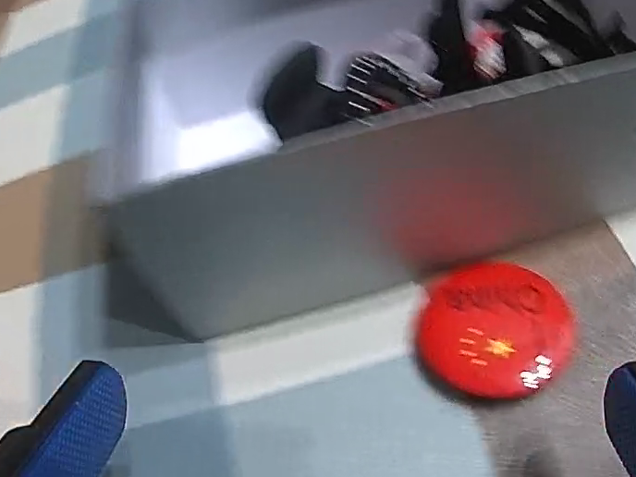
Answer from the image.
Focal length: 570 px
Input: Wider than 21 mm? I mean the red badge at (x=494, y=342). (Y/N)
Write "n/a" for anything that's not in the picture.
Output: Y
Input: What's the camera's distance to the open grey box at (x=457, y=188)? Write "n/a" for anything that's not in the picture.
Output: The camera is 136 mm from the open grey box at (x=457, y=188).
